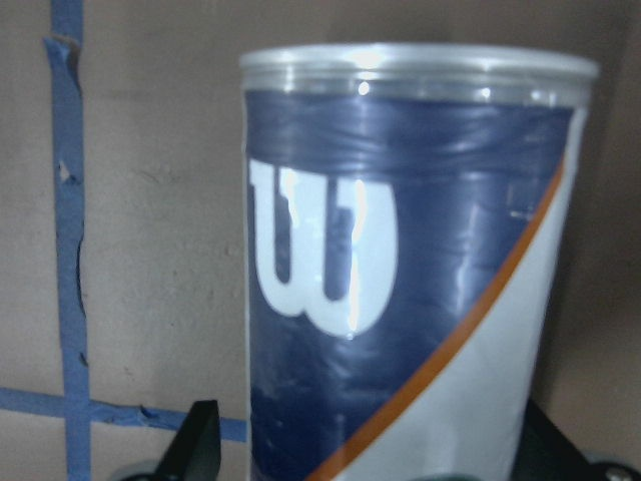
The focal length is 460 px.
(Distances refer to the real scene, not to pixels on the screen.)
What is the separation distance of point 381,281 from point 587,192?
79 millimetres

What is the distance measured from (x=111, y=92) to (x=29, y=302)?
0.08 metres

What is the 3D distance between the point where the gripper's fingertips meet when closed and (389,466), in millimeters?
29

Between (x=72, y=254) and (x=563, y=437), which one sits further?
(x=72, y=254)

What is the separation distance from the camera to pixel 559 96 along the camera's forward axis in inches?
5.26

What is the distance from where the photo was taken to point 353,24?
0.14 m

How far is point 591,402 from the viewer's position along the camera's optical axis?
0.17m

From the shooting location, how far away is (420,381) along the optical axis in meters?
0.13

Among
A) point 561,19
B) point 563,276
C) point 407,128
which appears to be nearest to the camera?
point 407,128

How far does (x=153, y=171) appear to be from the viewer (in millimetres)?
153

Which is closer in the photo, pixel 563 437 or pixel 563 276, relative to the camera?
pixel 563 437

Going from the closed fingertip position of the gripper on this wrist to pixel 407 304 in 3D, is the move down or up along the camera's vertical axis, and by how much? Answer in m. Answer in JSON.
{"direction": "up", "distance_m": 0.042}

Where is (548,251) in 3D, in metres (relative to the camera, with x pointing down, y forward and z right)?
(0.004, 0.139, 0.066)

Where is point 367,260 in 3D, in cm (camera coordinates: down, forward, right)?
(0.6, 12.2, 1.1)

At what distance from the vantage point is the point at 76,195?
6.17 inches

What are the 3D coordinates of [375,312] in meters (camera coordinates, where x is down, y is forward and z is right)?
(0.020, 0.125, 0.013)

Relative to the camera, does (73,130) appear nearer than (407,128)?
No

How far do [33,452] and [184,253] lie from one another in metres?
0.11

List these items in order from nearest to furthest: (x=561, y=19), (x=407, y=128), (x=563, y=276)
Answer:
(x=407, y=128)
(x=561, y=19)
(x=563, y=276)

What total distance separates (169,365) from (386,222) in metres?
0.10

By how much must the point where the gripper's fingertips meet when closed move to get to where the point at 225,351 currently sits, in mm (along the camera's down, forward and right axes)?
(-18, 11, -48)

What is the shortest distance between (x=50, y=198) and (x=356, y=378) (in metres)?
0.12

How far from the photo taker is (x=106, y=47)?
5.65 inches

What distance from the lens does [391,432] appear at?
130 mm

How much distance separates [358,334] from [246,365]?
61mm

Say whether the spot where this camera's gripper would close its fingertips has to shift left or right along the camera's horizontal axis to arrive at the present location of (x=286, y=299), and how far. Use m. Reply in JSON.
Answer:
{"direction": "left", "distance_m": 0.022}

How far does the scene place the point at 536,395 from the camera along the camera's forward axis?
170 millimetres
